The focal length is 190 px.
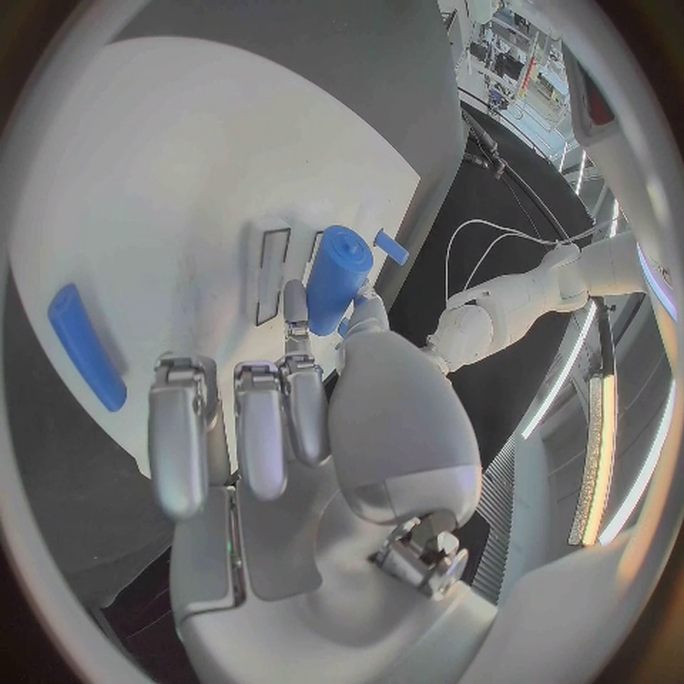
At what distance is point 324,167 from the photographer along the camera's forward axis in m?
0.108

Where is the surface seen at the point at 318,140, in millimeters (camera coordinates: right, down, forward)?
(-10, -97, 91)

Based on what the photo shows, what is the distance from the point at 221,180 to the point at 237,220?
0.065ft

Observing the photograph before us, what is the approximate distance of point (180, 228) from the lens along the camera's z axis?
0.203 feet

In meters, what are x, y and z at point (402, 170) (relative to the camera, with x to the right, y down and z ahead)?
(0.083, -0.168, 0.192)

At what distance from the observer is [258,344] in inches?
6.32

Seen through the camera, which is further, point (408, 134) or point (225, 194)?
point (408, 134)

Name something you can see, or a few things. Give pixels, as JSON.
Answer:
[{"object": "cylinder", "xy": [334, 278]}]

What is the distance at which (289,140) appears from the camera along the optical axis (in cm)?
7.9

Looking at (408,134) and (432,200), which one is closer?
(408,134)

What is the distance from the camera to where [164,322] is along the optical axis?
0.076 m

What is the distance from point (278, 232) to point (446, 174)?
0.523m

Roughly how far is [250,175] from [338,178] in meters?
0.072

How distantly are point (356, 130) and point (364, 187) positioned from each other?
48 millimetres

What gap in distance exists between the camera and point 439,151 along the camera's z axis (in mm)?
255

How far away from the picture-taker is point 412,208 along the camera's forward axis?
0.983 ft

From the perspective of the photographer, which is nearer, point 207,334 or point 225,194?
point 225,194

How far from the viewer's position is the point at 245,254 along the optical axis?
101mm
